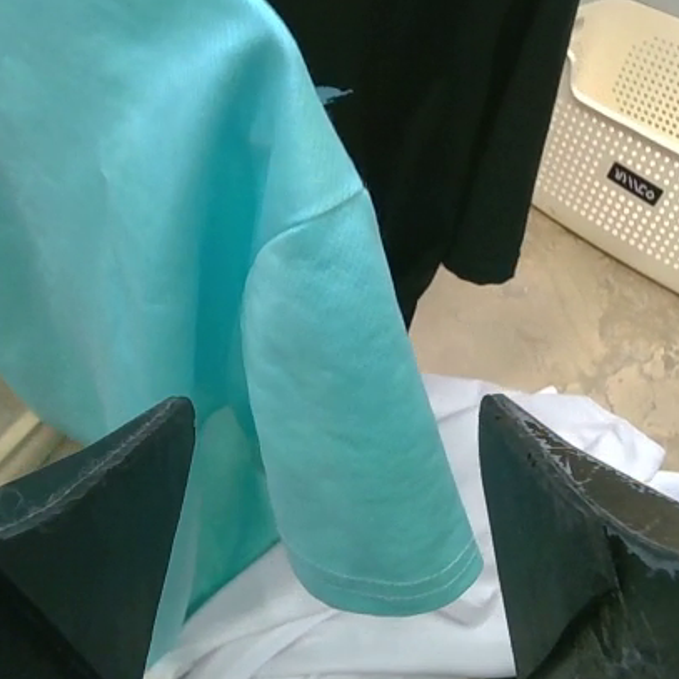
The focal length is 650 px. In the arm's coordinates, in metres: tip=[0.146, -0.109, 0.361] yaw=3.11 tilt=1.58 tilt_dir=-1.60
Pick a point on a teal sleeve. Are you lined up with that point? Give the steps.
Teal sleeve: at (332, 396)
Going straight down, the gripper lands at: (314, 531)
Gap right in the image ~ 0.000 m
Gap up in the image ~ 0.016 m
Image right, in the arm's axes = (cos(yaw), sin(yaw)) = (cos(3.11), sin(3.11)) = (-1.000, 0.032)
Image up, in the arm's axes = (-sin(yaw), cos(yaw)) = (-0.032, -1.000)
Move = gap right * image right + gap up * image up = 0.000 * (-1.000, 0.032) + 0.016 * (-0.032, -1.000) = (-0.001, -0.016) m
Goal = tip + move = (0.146, -0.109) + (-0.001, -0.016) = (0.145, -0.125) m
Distance to move = sqrt((-0.001)**2 + (-0.016)**2) = 0.016 m
Lined up (within 0.02 m)? 0.016 < 0.02, so yes
